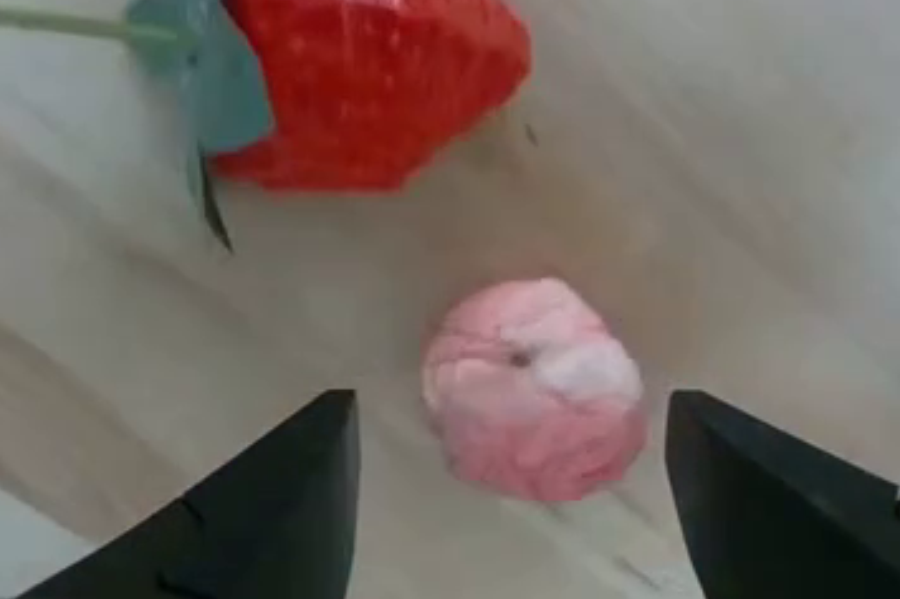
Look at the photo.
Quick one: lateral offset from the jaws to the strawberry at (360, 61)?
left by 19 mm
